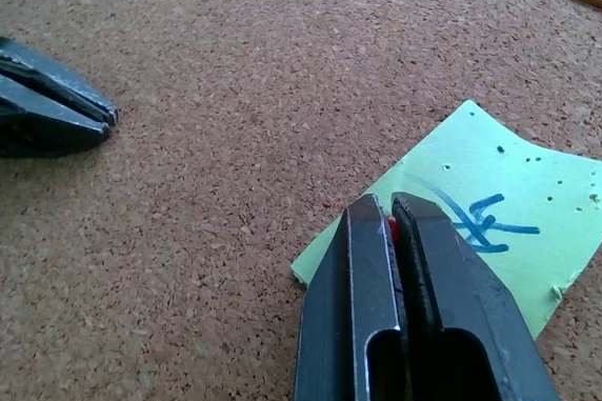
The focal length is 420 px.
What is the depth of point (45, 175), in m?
0.122
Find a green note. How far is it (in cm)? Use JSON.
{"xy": [534, 207], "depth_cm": 10.6}
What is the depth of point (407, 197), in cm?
9.9
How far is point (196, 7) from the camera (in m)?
0.158
